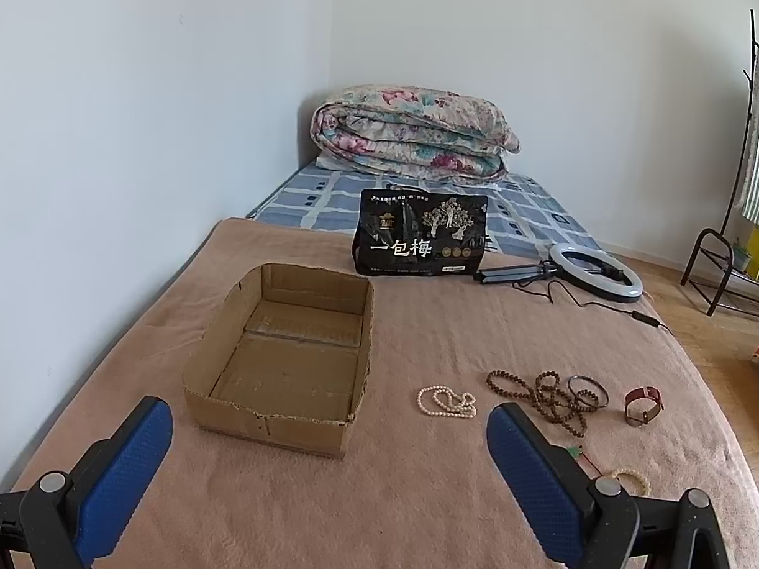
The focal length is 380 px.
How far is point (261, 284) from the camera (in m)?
0.558
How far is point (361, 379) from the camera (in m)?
0.380
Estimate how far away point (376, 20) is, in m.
1.410
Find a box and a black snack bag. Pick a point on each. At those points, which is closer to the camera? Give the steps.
Box: pixel (277, 371), depth ~ 44.5 cm
Black snack bag: pixel (409, 231), depth ~ 64.0 cm
Compare the depths: 44.5 < 64.0
Answer: box
